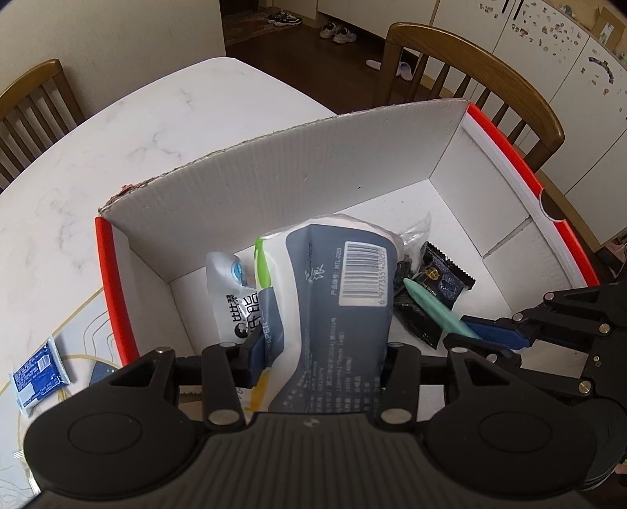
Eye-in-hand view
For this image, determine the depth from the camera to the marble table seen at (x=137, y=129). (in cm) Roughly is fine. 30 cm.
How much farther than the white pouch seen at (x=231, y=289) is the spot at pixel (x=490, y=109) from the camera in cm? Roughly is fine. 109 cm.
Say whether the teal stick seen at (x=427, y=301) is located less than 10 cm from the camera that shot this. Nope.
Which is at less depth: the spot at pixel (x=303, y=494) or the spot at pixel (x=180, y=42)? The spot at pixel (x=303, y=494).
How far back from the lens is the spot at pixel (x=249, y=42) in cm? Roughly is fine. 175 cm.
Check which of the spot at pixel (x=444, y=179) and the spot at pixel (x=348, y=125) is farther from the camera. The spot at pixel (x=444, y=179).
